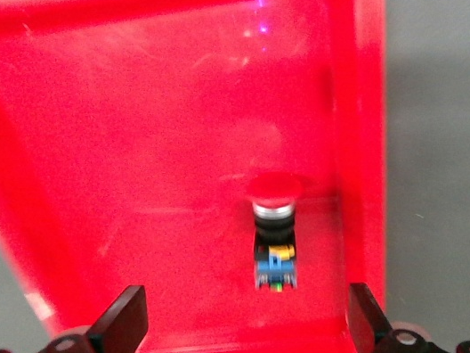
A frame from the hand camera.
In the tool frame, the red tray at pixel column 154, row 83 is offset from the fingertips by 64 mm to the left, 116 mm up and 64 mm forward.
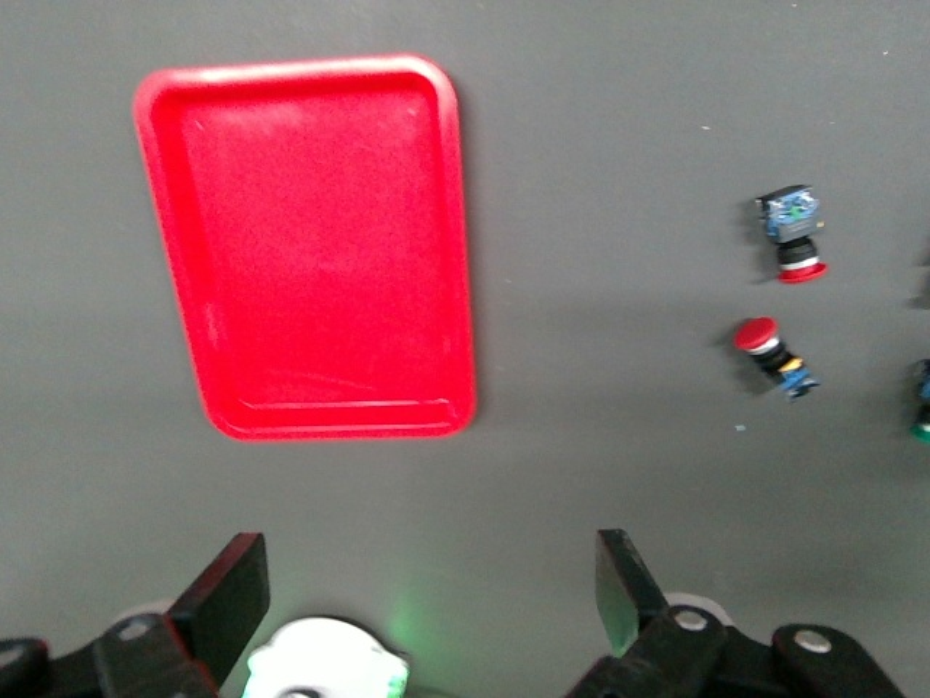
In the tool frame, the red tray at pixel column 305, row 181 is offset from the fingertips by 135 mm to the left, 186 mm up and 348 mm forward.
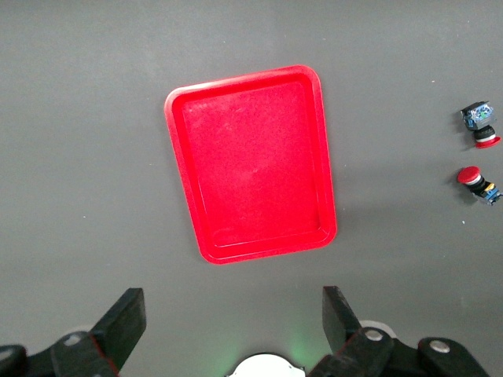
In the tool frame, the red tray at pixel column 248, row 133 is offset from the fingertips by 0 mm to the right, 134 mm up and 399 mm forward.
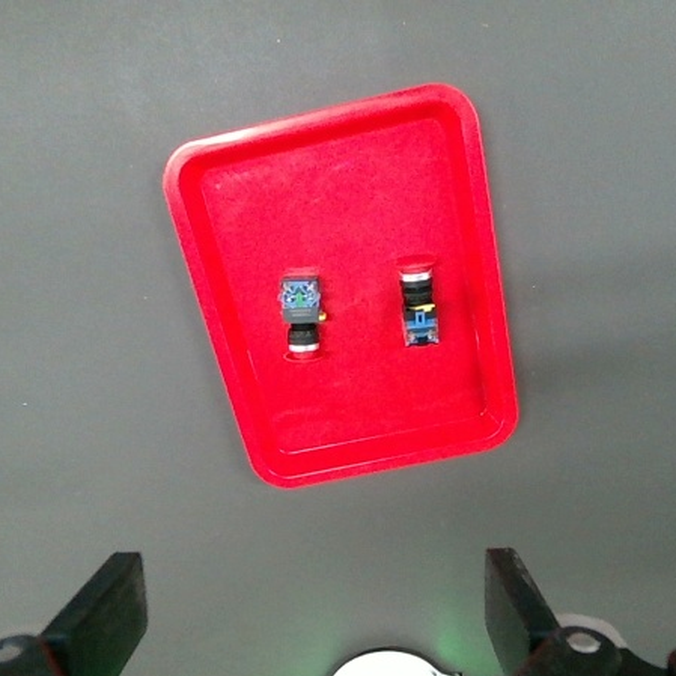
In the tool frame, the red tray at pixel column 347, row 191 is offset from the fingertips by 4 mm to the right, 185 mm up and 366 mm forward.
